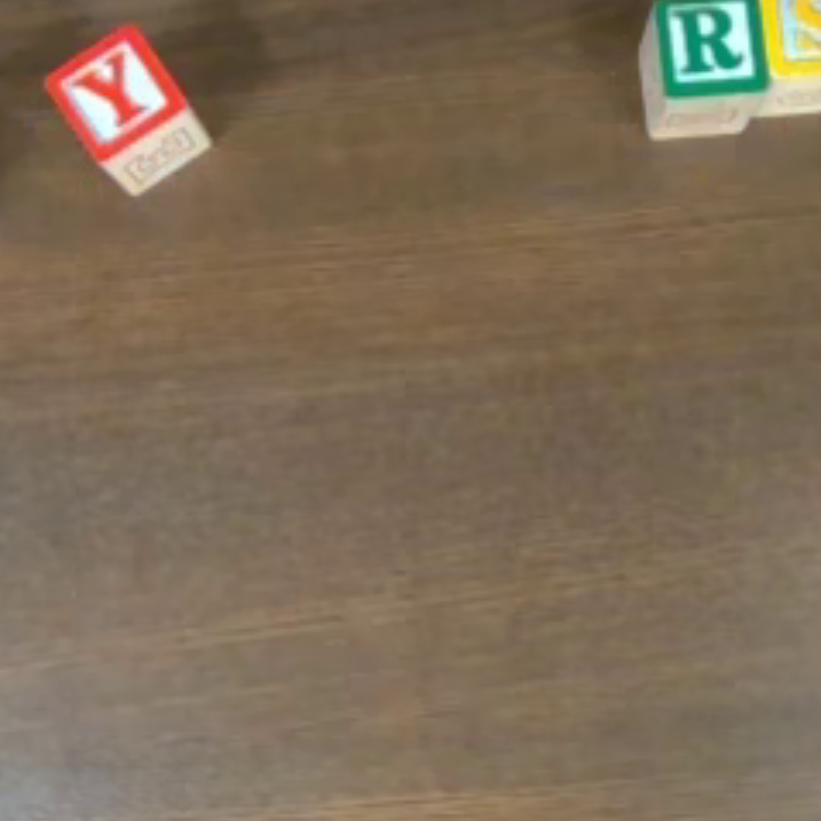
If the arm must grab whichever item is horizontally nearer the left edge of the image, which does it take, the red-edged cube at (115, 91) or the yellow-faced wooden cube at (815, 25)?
the red-edged cube
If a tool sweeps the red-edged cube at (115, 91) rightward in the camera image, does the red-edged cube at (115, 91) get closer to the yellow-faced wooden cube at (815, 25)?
yes
